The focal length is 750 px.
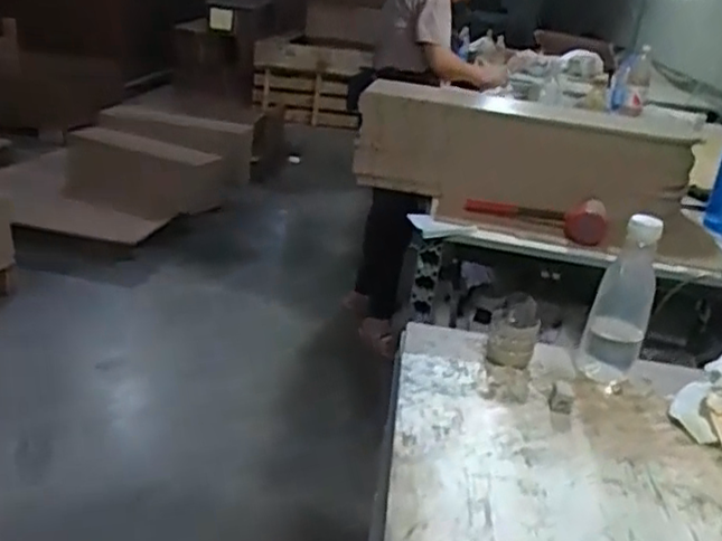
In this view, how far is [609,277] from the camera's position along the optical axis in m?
1.011

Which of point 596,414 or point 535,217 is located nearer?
point 596,414

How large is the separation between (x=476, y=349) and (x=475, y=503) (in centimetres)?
35.2

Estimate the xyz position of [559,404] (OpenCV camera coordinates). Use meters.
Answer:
(0.247, 0.167, 0.938)

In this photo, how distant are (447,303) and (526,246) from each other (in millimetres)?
392

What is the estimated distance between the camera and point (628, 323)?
40.12 inches

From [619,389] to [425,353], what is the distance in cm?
26.3

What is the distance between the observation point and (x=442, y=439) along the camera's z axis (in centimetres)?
84.5

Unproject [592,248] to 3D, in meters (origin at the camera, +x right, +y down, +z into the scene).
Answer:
(0.517, -0.049, 1.677)

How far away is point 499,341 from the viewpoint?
3.392 feet

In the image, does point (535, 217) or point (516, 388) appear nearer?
point (516, 388)

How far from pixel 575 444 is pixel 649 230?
11.54 inches

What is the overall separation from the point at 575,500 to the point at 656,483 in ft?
0.379

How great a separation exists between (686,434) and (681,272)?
718 mm

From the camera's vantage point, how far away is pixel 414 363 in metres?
1.001

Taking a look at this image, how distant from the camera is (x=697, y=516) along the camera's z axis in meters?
0.779

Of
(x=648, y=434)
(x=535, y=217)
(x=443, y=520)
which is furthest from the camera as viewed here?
(x=535, y=217)

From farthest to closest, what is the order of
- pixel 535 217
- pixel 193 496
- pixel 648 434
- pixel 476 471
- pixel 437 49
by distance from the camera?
pixel 437 49 → pixel 193 496 → pixel 535 217 → pixel 648 434 → pixel 476 471

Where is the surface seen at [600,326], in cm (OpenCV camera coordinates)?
(33.1, 7.8, 103.7)

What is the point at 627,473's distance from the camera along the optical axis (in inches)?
32.86

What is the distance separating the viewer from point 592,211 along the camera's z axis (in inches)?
65.14

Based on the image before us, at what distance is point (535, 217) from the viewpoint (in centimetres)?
171.1
